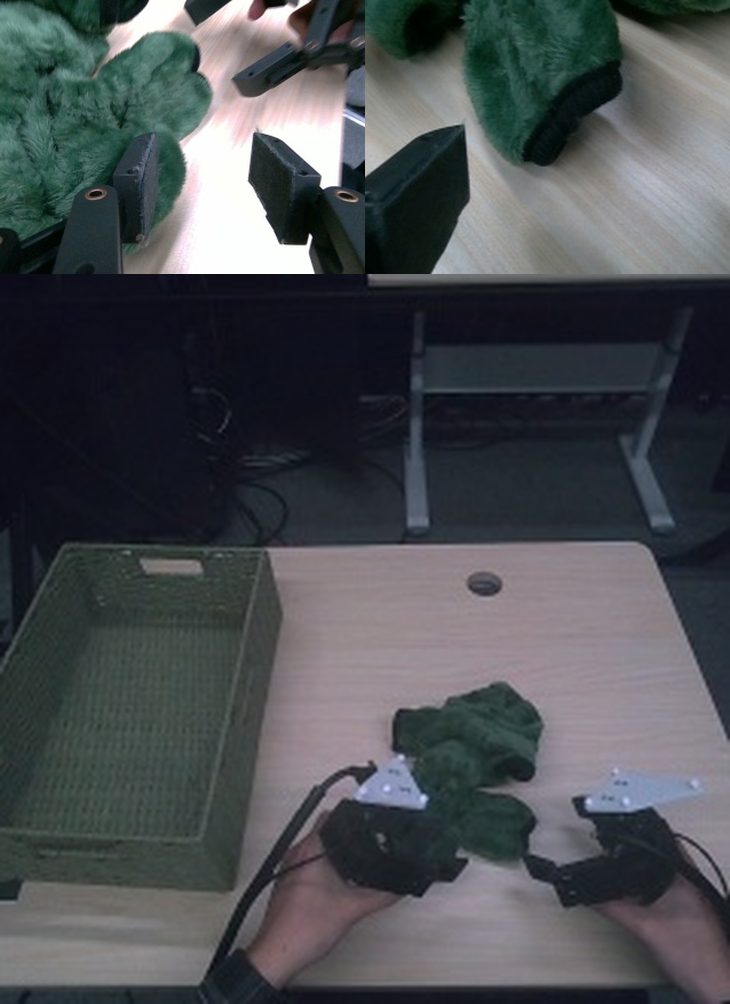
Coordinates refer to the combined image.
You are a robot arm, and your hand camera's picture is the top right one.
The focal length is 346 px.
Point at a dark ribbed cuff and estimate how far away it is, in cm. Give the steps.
Pixel: (572, 116)
Edges: (524, 160), (619, 63)
Apparent size = √((619 − 524)² + (160 − 63)²) = 136 px
Physical size ≈ 4.4 cm
Distance = focal length × physical size ÷ apparent size = 346 × 4.4 ÷ 136 = 11.2 cm
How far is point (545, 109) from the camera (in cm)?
10.5
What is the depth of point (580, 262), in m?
0.111
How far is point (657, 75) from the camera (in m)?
0.145
